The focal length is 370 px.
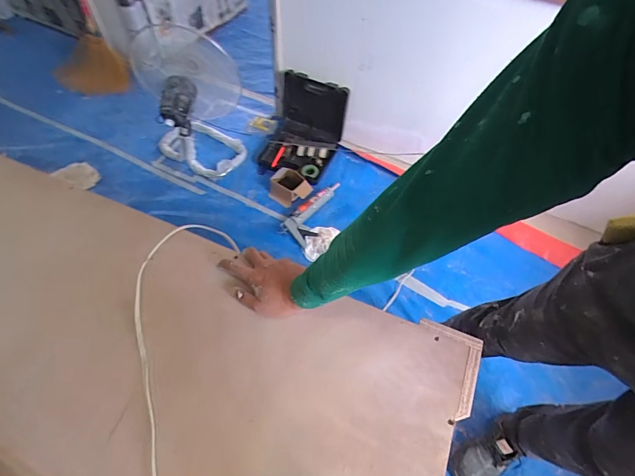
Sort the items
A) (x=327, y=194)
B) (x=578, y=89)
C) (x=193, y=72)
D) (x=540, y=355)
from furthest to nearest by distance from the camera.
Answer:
1. (x=193, y=72)
2. (x=327, y=194)
3. (x=540, y=355)
4. (x=578, y=89)

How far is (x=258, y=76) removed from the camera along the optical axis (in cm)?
231.6

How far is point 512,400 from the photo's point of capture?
49.17 inches

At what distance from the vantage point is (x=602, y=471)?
77.6cm

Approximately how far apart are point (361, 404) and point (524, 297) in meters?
0.446

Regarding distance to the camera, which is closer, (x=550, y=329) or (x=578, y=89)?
(x=578, y=89)

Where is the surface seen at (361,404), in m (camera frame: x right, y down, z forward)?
(0.066, 0.248, 0.552)

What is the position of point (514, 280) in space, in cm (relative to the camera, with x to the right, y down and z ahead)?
(76.0, 16.4, 140.9)

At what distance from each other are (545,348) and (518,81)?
621mm

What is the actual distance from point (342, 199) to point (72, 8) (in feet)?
6.601

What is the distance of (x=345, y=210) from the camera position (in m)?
1.686

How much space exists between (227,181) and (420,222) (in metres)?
1.506

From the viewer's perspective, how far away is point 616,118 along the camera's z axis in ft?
0.730

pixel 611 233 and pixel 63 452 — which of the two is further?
pixel 611 233

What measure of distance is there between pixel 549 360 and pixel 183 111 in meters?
1.473

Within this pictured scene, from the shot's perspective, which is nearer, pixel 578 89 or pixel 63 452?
pixel 578 89

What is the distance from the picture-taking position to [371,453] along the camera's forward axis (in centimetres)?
52.1

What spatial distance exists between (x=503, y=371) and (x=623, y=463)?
0.619 metres

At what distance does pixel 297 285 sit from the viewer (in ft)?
1.888

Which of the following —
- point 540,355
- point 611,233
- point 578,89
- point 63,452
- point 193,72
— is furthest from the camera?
point 193,72

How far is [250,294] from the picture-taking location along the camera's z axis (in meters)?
0.613

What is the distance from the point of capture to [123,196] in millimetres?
1676

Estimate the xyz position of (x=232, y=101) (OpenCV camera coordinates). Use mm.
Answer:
(-495, -792, 2137)
